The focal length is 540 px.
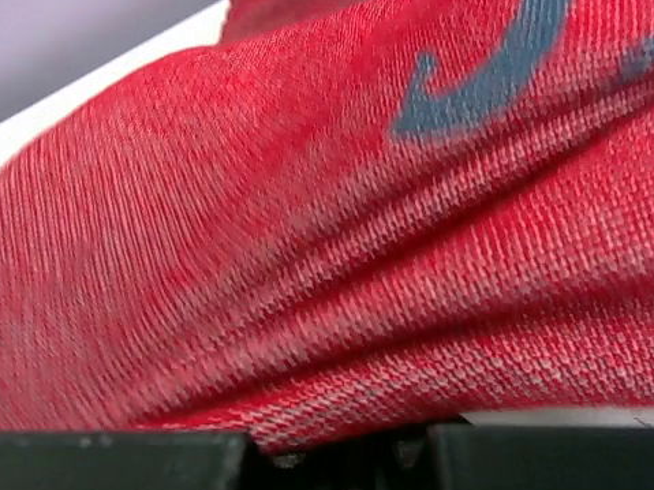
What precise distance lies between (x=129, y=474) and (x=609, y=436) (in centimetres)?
2.9

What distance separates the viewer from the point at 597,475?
0.029 meters

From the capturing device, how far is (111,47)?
59.3 cm

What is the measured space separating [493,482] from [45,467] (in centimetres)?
2.7

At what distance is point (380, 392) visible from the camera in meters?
0.113

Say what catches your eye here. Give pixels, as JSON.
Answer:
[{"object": "red cloth", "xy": [374, 243]}]

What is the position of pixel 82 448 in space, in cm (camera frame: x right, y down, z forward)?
(-1.5, 1.3, 3.4)

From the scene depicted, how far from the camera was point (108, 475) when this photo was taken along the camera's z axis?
0.104ft

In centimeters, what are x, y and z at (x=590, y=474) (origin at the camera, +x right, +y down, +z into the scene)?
(1.5, 1.3, 2.9)

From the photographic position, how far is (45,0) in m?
0.526

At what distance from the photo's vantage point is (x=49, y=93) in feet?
1.958

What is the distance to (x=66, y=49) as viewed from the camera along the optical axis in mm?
571

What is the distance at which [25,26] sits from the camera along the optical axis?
535mm
